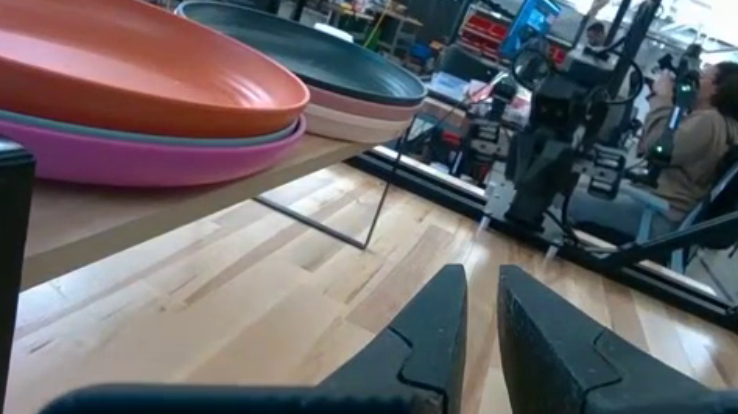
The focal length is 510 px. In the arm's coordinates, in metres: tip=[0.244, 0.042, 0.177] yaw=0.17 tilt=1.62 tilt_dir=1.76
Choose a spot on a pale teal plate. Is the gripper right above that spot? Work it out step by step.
Pale teal plate: at (176, 140)
Going straight down, the gripper lands: below the image
Gap right in the image ≈ -0.107 m
Gap up in the image ≈ 0.081 m
Image right, in the arm's axes = (cos(yaw), sin(yaw)) = (cos(0.17), sin(0.17)) = (0.986, 0.169)
Image up, in the arm's axes = (-sin(yaw), cos(yaw)) = (-0.169, 0.986)
Move = gap right * image right + gap up * image up = -0.107 * (0.986, 0.169) + 0.081 * (-0.169, 0.986) = (-0.119, 0.062) m
Goal = tip + move = (0.244, 0.042) + (-0.119, 0.062) = (0.125, 0.104) m
Length of the move = sqrt((-0.119)^2 + 0.062^2) = 0.134 m
Lined up (within 0.02 m)? 0.134 >= 0.02, so no
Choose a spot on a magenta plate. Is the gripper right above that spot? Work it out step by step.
Magenta plate: at (95, 164)
Going straight down, the gripper lands: below the image
Gap right in the image ≈ -0.125 m
Gap up in the image ≈ 0.065 m
Image right, in the arm's axes = (cos(yaw), sin(yaw)) = (cos(0.17), sin(0.17)) = (0.986, 0.169)
Image up, in the arm's axes = (-sin(yaw), cos(yaw)) = (-0.169, 0.986)
Move = gap right * image right + gap up * image up = -0.125 * (0.986, 0.169) + 0.065 * (-0.169, 0.986) = (-0.134, 0.043) m
Goal = tip + move = (0.244, 0.042) + (-0.134, 0.043) = (0.110, 0.085) m
Length of the move = sqrt((-0.134)^2 + 0.043^2) = 0.141 m
Lined up (within 0.02 m)? 0.141 >= 0.02, so no
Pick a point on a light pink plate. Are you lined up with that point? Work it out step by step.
Light pink plate: at (372, 112)
Going straight down, the gripper lands: below the image
Gap right in the image ≈ -0.058 m
Gap up in the image ≈ 0.254 m
Image right, in the arm's axes = (cos(yaw), sin(yaw)) = (cos(0.17), sin(0.17)) = (0.986, 0.169)
Image up, in the arm's axes = (-sin(yaw), cos(yaw)) = (-0.169, 0.986)
Move = gap right * image right + gap up * image up = -0.058 * (0.986, 0.169) + 0.254 * (-0.169, 0.986) = (-0.100, 0.241) m
Goal = tip + move = (0.244, 0.042) + (-0.100, 0.241) = (0.144, 0.283) m
Length of the move = sqrt((-0.100)^2 + 0.241^2) = 0.261 m
Lined up (within 0.02 m)? 0.261 >= 0.02, so no
